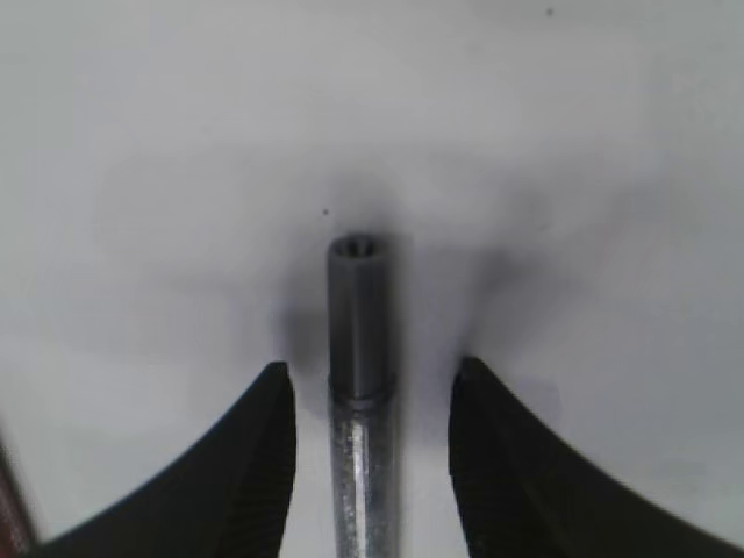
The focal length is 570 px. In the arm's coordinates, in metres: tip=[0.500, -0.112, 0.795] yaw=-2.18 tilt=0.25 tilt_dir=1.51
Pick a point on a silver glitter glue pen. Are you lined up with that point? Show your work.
Silver glitter glue pen: pixel (363, 363)
Where the gripper would land: (369, 376)
Gap right in the picture: about 0.001 m
Gap up in the picture: about 0.011 m
Picture right, in the arm's axes = (cos(yaw), sin(yaw)) = (cos(-2.18), sin(-2.18)) = (-0.572, -0.820)
Picture up, in the arm's axes = (-sin(yaw), cos(yaw)) = (0.820, -0.572)
Move = gap right * picture right + gap up * picture up = 0.001 * (-0.572, -0.820) + 0.011 * (0.820, -0.572) = (0.008, -0.007) m
Goal = tip + move = (0.500, -0.112) + (0.008, -0.007) = (0.508, -0.119) m
Distance to move = sqrt(0.008^2 + (-0.007)^2) = 0.011 m
Lined up (within 0.02 m)? 0.011 < 0.02, so yes
